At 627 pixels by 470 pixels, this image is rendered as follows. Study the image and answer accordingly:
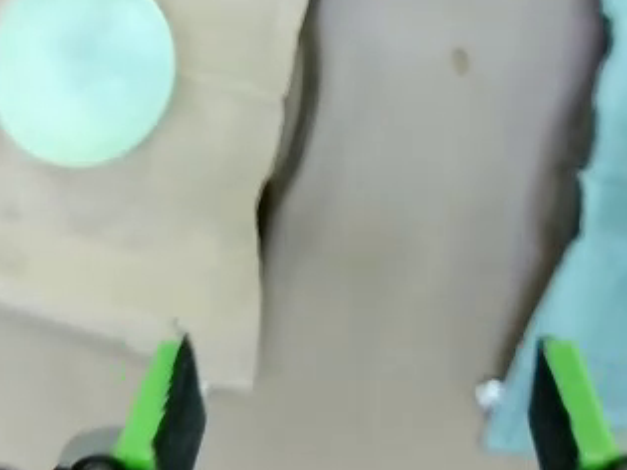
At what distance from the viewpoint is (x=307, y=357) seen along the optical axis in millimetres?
462

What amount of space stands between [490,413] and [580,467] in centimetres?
37.2

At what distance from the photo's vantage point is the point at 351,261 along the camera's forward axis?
451 mm

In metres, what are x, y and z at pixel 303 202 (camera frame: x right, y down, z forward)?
(-0.006, -0.020, 0.447)

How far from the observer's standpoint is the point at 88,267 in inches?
17.77

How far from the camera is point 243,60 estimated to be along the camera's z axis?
0.428 m

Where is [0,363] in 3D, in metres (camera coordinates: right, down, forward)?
(-0.222, 0.094, 0.477)

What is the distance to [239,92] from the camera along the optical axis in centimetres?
43.1

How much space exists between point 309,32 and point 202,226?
0.135m

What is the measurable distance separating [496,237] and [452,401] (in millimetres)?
112

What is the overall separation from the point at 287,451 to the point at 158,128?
227 mm

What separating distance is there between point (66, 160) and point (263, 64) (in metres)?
0.131

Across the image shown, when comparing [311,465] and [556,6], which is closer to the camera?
[556,6]

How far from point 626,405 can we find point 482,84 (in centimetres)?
22.8

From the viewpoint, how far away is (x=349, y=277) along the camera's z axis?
0.453 metres

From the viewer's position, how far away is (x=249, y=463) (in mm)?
476

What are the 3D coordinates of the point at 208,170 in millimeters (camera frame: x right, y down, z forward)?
(-65, -39, 440)

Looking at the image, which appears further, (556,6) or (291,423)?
(291,423)

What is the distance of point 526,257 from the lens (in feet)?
1.458

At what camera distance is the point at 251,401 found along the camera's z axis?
469mm
